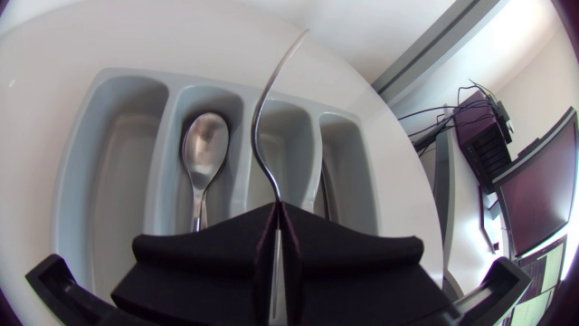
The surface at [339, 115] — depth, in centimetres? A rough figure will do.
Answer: The surface at [339, 115] appears at a camera distance of 21cm.
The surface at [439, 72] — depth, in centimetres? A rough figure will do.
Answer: The surface at [439, 72] appears at a camera distance of 64cm.
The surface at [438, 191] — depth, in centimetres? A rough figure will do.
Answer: The surface at [438, 191] appears at a camera distance of 51cm.
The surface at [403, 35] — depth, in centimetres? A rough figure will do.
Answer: The surface at [403, 35] appears at a camera distance of 50cm.
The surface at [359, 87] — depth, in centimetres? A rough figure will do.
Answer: The surface at [359, 87] appears at a camera distance of 38cm.
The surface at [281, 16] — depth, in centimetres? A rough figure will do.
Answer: The surface at [281, 16] appears at a camera distance of 44cm.
